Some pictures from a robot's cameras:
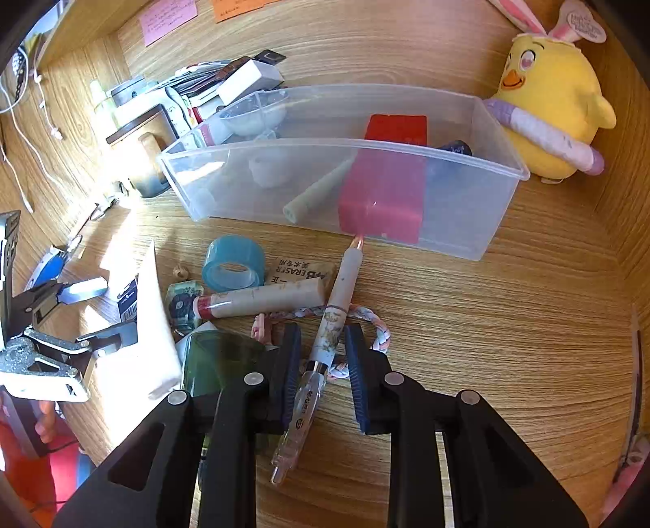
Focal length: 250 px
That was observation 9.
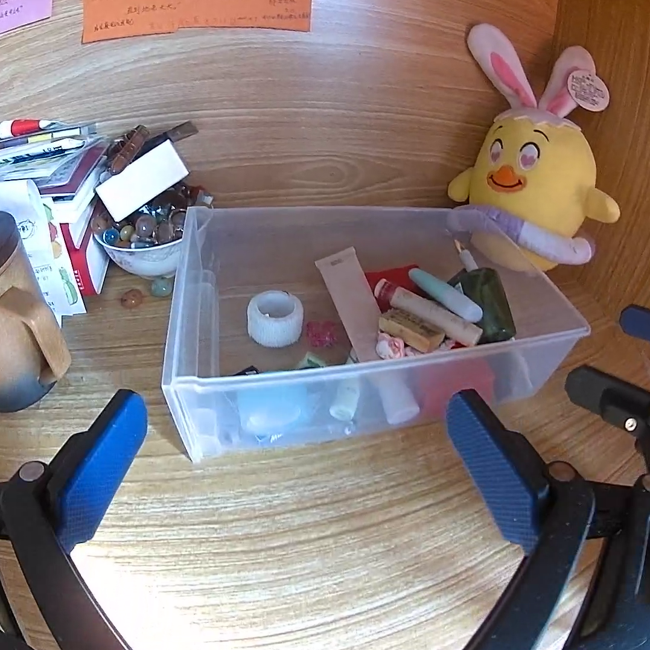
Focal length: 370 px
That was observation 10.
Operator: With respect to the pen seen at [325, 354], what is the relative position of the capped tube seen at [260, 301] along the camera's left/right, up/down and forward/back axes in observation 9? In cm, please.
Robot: 3.5 to the left, then 2.2 up, then 2.2 forward
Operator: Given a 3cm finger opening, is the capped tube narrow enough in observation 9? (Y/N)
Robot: Y
